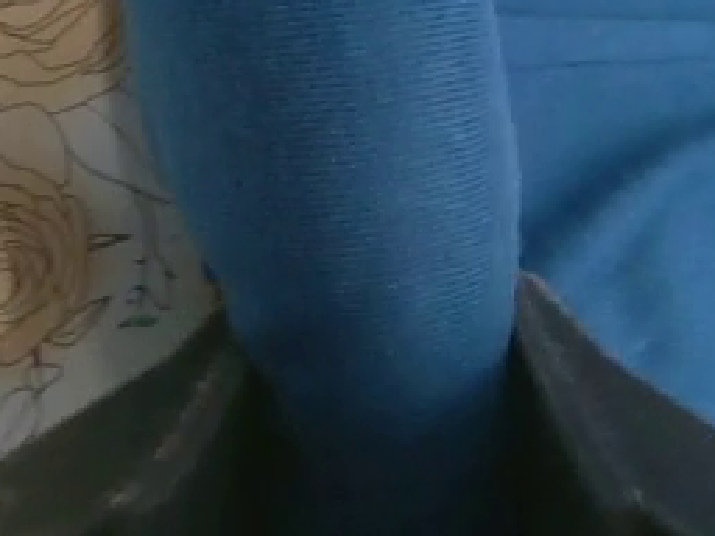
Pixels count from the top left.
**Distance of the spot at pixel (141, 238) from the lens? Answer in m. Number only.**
0.159

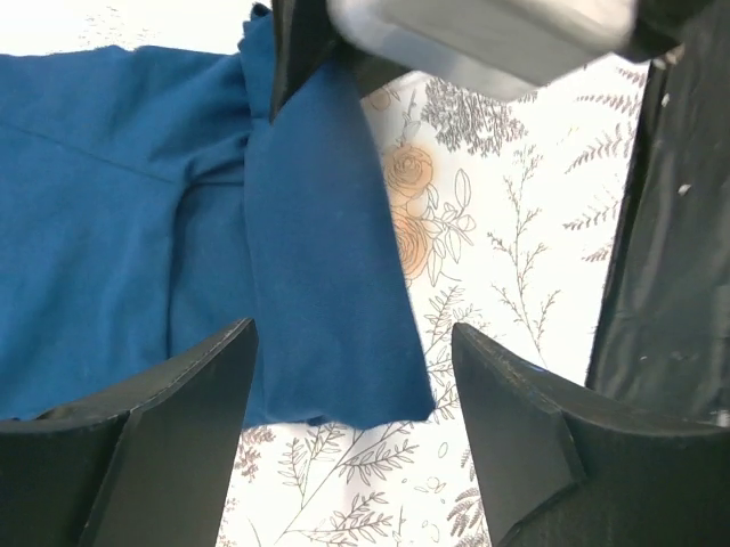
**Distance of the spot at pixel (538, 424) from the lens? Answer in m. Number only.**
0.079

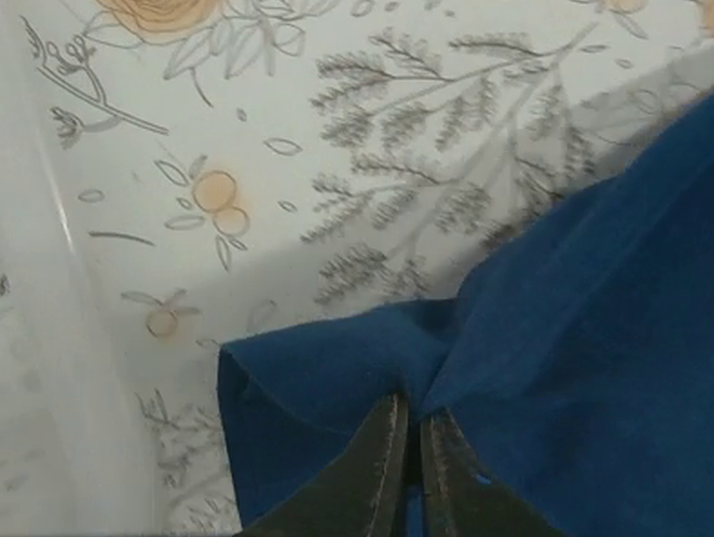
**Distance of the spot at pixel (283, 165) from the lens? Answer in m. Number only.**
0.219

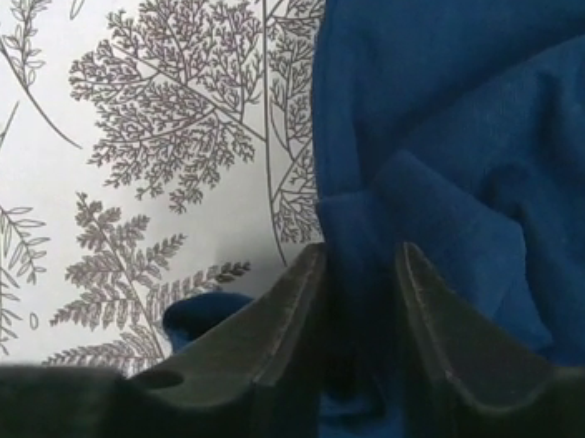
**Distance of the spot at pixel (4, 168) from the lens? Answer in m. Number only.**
0.202

